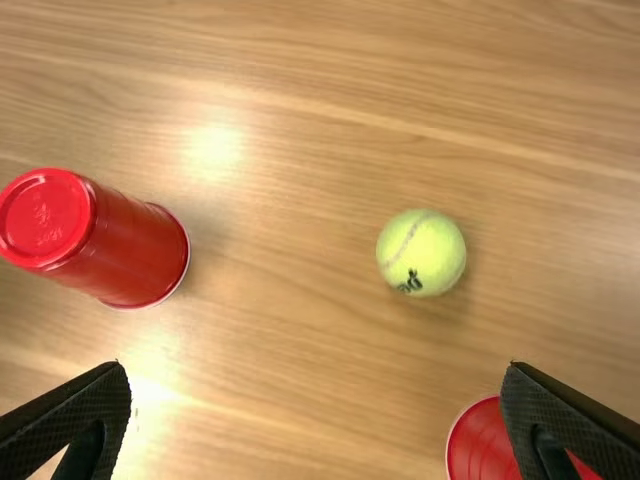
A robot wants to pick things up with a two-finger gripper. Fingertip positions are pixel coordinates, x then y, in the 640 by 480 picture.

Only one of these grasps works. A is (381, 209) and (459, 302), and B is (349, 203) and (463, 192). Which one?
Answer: A

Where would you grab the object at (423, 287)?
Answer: [[378, 214], [458, 300]]

